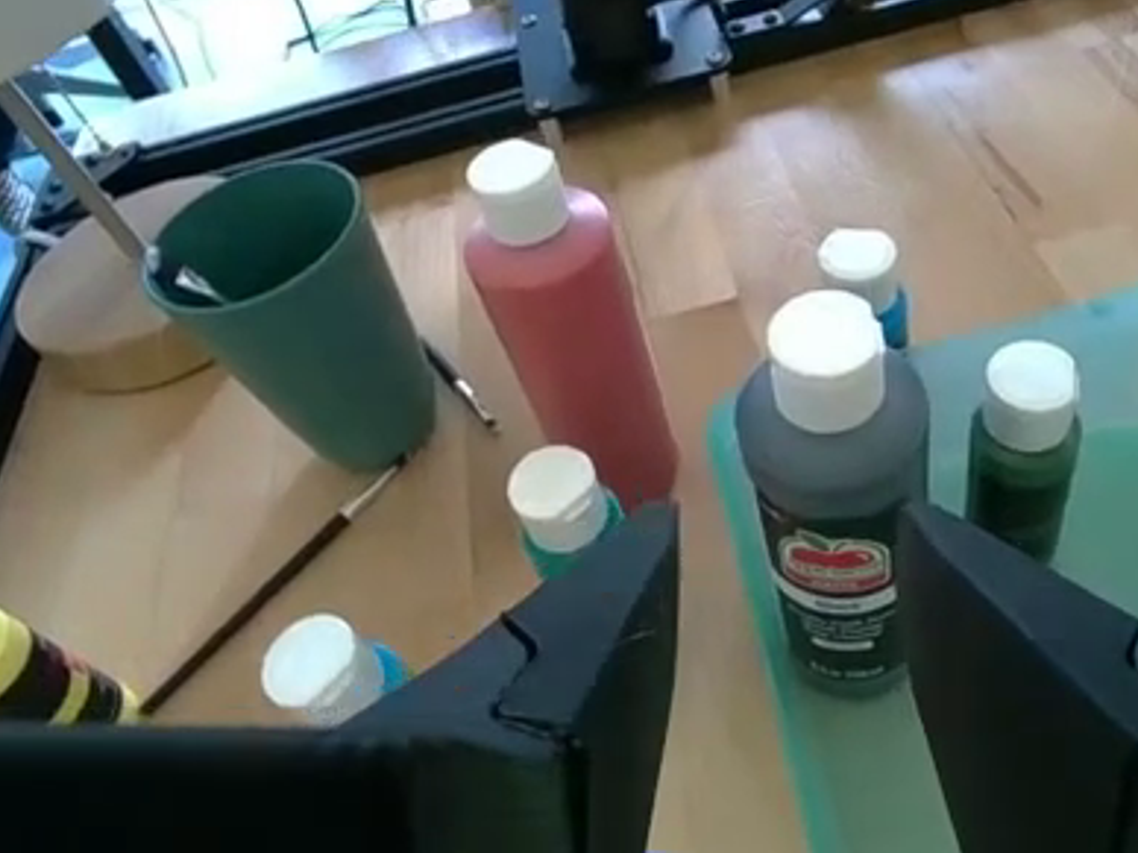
If a marble started at the dark bottle at x=834, y=502 and rolled straight toward the right edge of the photo, would it cross the photo's centre line?
Answer:
no
If the dark bottle at x=834, y=502 started tipping sideways toward the green bottle at x=1025, y=441, which side of the dark bottle at x=834, y=502, right or left as the camera sees it, would need a brace?
Answer:
right
